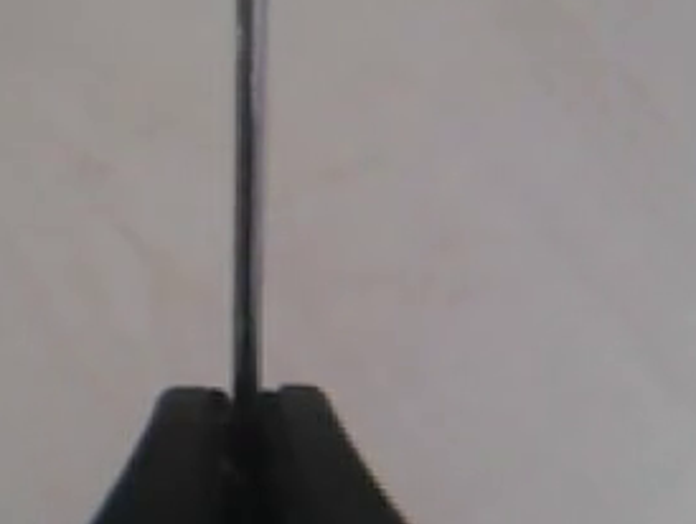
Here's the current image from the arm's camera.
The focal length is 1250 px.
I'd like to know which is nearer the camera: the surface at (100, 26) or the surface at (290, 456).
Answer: the surface at (290, 456)
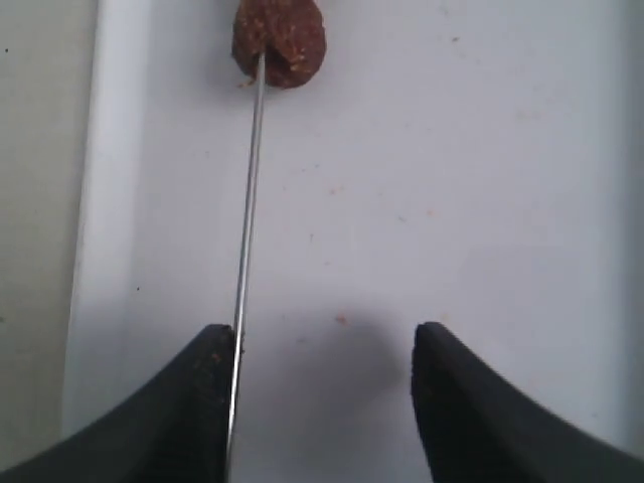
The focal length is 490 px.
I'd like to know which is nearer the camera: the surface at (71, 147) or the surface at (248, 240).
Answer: the surface at (248, 240)
